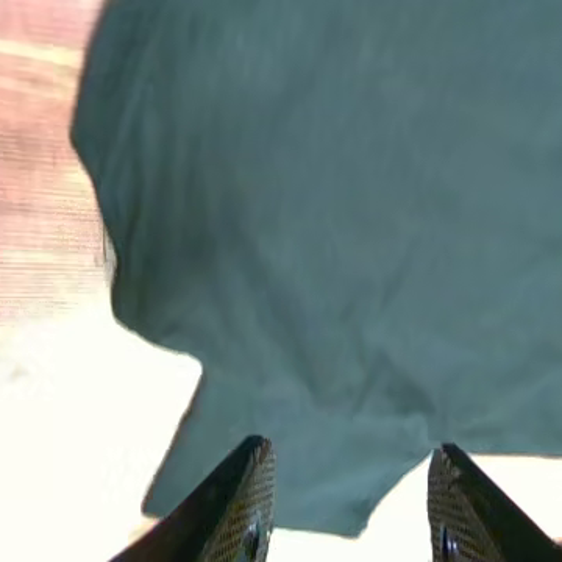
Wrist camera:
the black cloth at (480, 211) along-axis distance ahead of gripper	0.231 m
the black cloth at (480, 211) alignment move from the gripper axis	right by 0.077 m; down by 0.027 m
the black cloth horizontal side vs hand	right
